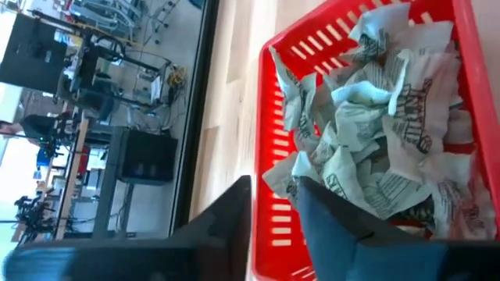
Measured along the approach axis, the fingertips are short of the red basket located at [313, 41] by 0.08m.
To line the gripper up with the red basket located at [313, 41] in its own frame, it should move 0.03m right and 0.06m up.
